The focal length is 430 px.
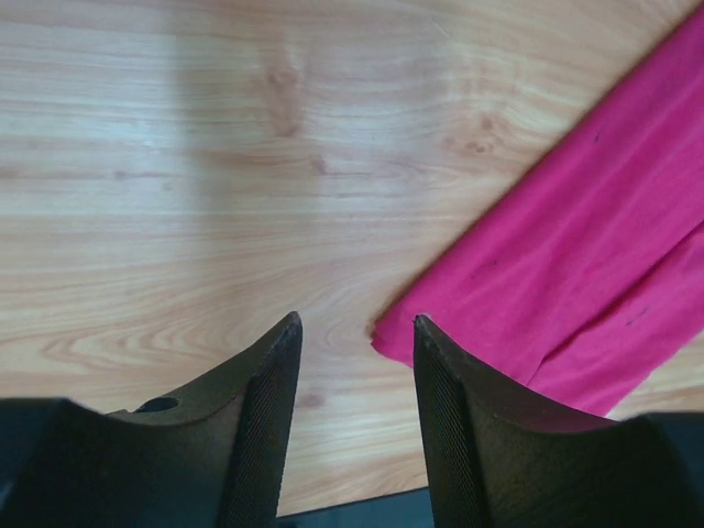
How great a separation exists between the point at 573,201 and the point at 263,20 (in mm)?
170

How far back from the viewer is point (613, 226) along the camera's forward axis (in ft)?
0.79

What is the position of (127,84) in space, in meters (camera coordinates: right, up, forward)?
(-0.080, 0.063, 0.146)

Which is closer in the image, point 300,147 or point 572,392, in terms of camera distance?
point 300,147

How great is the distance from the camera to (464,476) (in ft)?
0.25

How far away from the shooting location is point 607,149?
0.21m

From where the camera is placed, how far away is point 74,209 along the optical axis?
0.16 m

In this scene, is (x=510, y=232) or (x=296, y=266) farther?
(x=510, y=232)

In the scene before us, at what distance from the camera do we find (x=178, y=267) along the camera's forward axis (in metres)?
0.19

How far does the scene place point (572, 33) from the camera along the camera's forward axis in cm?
18.1

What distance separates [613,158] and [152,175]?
214mm

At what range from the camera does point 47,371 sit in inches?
7.62

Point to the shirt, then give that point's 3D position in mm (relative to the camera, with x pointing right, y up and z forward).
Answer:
[572,253], at (121, 8, 242)

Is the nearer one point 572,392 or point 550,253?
point 550,253

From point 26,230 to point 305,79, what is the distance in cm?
12.0

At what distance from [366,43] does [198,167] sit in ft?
0.26

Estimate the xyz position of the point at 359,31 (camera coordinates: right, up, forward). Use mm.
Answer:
(0, 87, 158)

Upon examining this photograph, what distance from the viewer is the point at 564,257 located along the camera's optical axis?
243mm
